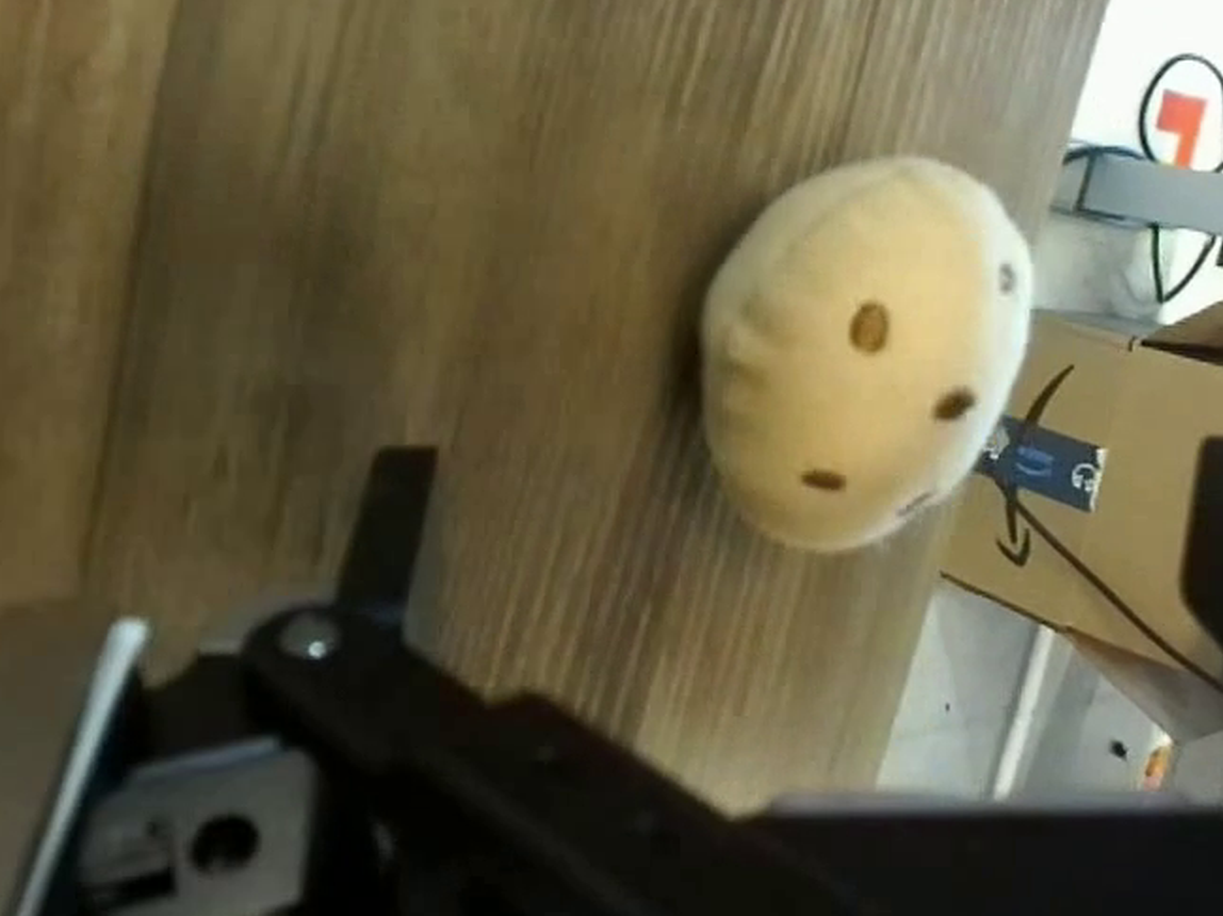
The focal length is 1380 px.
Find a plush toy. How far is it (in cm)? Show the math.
Pixel: (869, 294)
Endpoints: (866, 163), (866, 543)
Apparent size = 543 - 163 = 380 px
Actual size ≈ 5.0 cm
Depth = focal length × actual size / apparent size = 1380 × 5.0 / 380 = 18.2 cm
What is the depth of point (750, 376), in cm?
17.3
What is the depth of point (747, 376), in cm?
17.4
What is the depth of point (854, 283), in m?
0.17
